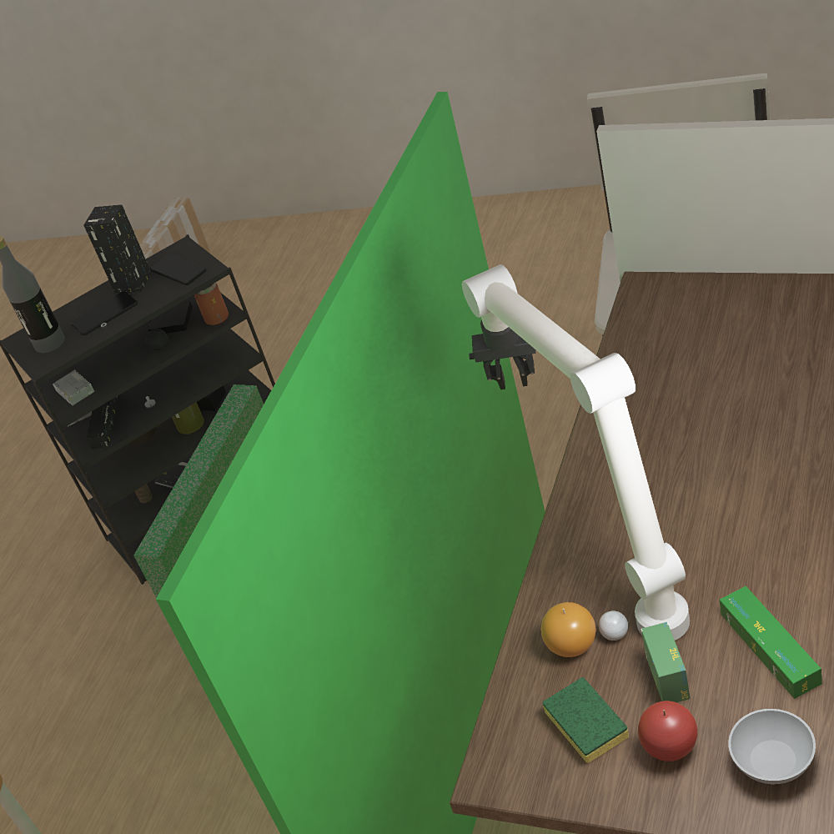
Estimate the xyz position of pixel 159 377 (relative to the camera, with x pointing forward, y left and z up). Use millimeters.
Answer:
(3556, 664, 102)

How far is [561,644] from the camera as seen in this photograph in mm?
1973

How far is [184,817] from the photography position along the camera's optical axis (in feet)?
10.04

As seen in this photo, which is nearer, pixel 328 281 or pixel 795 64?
pixel 795 64

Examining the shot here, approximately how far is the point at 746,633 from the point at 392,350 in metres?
0.77

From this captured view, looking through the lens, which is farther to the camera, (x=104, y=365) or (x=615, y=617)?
(x=104, y=365)

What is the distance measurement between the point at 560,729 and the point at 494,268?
671mm

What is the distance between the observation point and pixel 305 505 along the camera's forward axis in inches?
81.38

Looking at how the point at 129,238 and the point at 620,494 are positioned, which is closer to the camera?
the point at 620,494

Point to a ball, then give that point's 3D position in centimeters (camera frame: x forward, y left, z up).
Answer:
(613, 625), at (199.2, -28.4, -30.2)

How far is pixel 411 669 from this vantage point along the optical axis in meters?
2.50

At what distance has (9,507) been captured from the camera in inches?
157.19

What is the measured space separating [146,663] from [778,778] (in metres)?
2.03

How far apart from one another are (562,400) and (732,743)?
204.5cm

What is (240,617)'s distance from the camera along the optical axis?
1896 millimetres

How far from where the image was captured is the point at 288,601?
2.03 meters

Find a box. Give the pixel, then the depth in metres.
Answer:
(665, 663), 1.887 metres

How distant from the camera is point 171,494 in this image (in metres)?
3.08

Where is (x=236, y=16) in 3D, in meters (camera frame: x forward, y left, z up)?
(4.338, 0.568, 1.261)
